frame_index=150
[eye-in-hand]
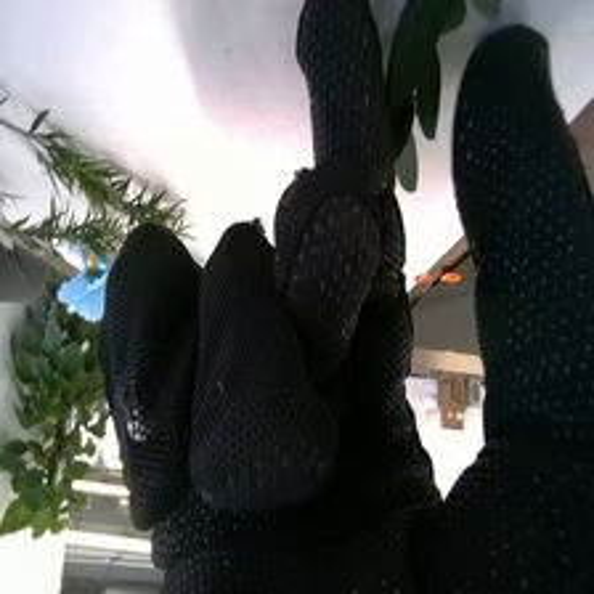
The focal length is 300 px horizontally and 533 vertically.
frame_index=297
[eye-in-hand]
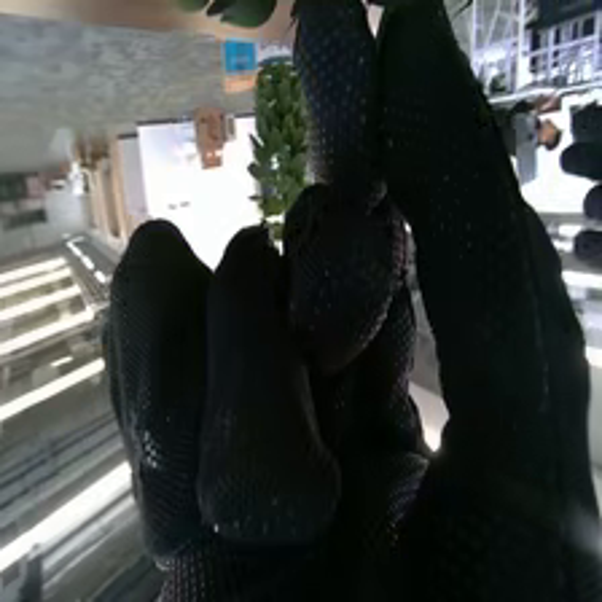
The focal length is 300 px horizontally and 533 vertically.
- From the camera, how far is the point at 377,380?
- Roughly 0.095 m
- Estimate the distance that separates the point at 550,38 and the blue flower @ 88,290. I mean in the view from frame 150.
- Roughly 0.273 m
